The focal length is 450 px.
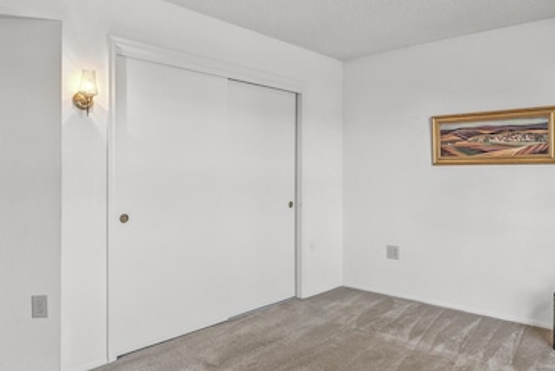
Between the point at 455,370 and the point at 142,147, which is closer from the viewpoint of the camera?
the point at 455,370

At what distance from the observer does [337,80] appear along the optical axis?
4.71 meters

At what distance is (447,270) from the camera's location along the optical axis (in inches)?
154

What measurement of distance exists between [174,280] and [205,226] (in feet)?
1.50

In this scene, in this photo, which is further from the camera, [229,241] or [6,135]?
[229,241]

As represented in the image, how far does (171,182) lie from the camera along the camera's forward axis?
3.38 metres

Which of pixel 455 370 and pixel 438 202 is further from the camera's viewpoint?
pixel 438 202

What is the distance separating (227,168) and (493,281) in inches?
95.3

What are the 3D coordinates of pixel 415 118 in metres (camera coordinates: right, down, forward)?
(1.32, -0.64, 4.12)

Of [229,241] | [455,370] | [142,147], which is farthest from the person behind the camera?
[229,241]

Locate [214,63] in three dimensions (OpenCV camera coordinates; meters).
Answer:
(-0.48, -0.96, 3.54)

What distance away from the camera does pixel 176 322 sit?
3427 mm

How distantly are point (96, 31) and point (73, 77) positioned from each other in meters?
0.34

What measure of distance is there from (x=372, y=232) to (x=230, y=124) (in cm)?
182

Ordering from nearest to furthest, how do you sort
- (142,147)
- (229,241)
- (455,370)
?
(455,370)
(142,147)
(229,241)

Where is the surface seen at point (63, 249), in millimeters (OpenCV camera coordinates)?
(-1245, 373, 2822)

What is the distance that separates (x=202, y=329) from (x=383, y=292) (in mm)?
1833

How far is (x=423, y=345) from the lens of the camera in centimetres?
308

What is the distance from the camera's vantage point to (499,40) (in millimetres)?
3529

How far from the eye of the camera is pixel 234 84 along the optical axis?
381 cm

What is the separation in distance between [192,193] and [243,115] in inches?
32.8

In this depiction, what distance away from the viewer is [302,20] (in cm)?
351

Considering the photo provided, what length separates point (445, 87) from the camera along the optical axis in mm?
3894
